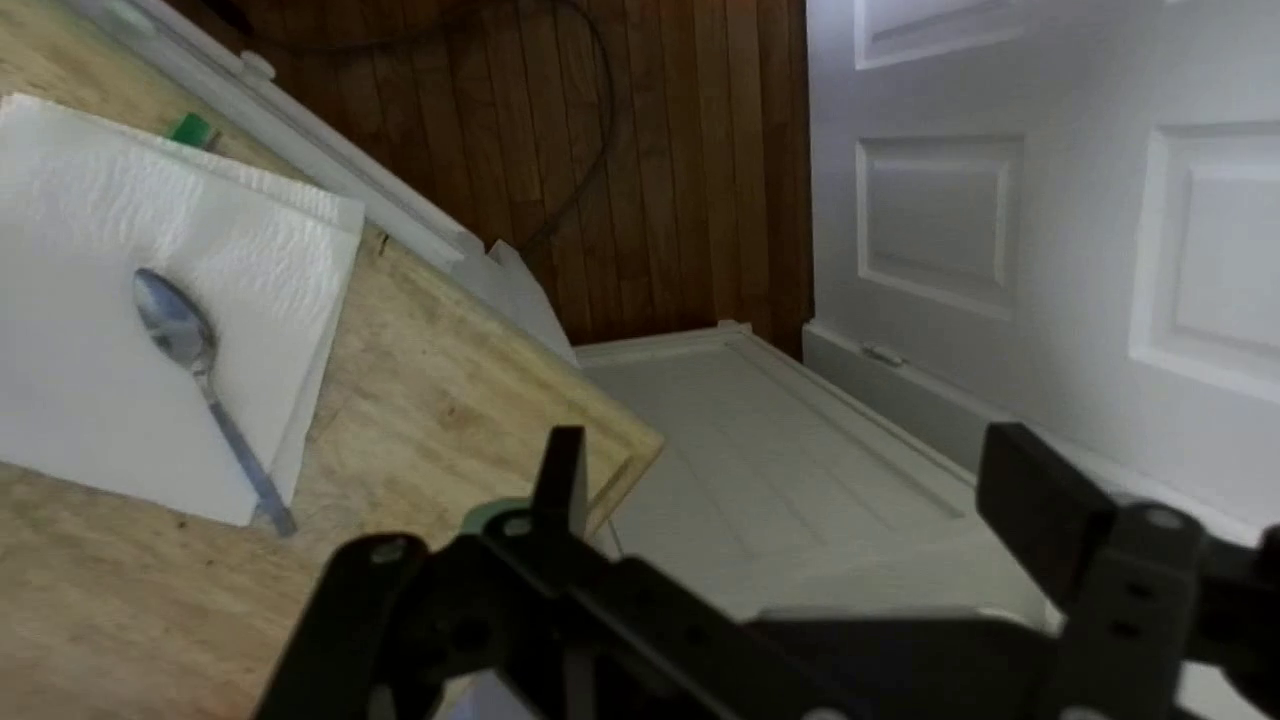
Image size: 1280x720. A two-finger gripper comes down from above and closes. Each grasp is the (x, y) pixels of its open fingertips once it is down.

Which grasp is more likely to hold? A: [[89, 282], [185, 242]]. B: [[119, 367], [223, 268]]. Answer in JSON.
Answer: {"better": "B", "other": "slips"}

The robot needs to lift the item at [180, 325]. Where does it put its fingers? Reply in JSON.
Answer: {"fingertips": [[126, 335], [219, 296]]}

